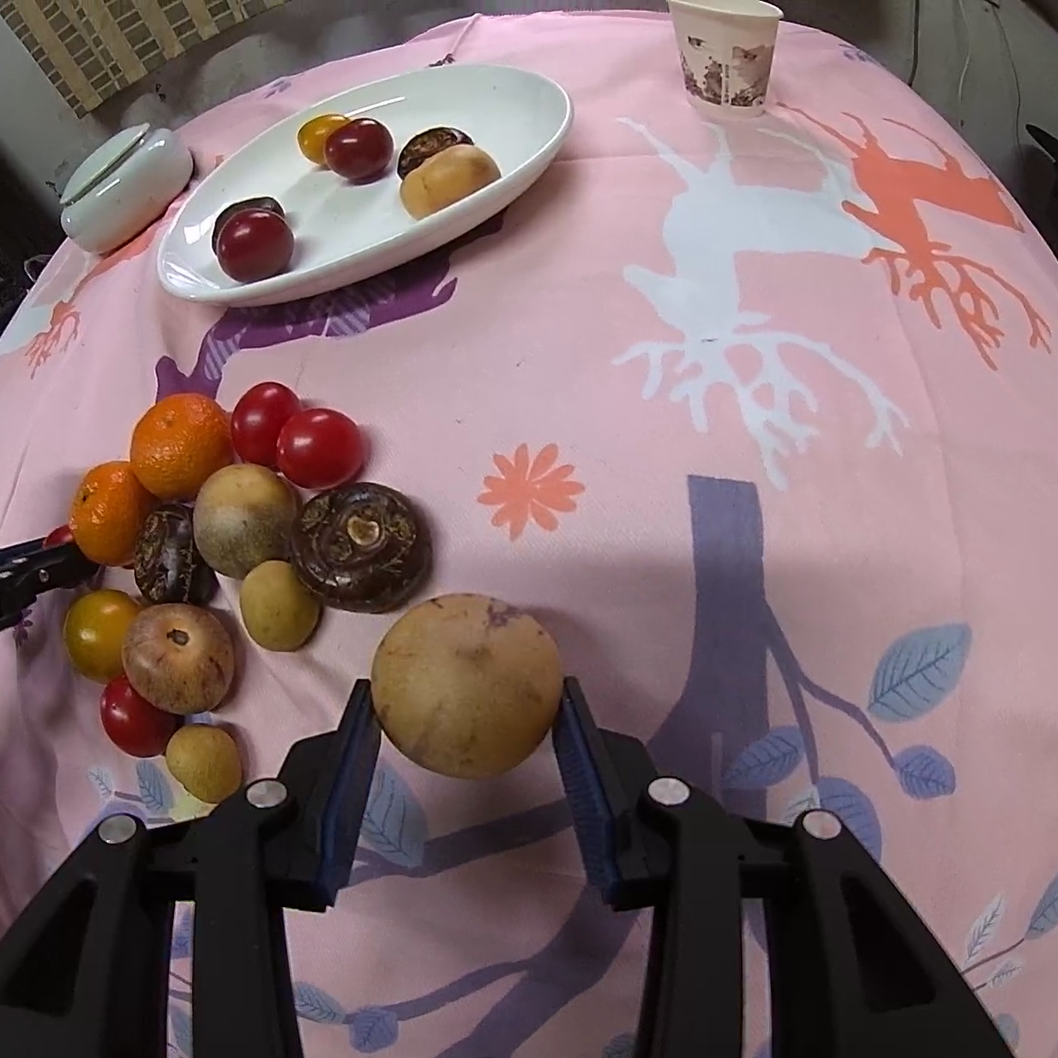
[request] How wide should I open the fingers to get around the big tan round fruit at (467, 683) in centimeters? Just the number.
[reply] 4.1
[request] Is the round table at (648, 361) or is the long white plate at (520, 145) the farther one from the camera?
[reply] long white plate
[request] Which lies at the greater depth: the pale lidded dish at (126, 184) or the big tan round fruit at (467, 683)?
[reply] pale lidded dish
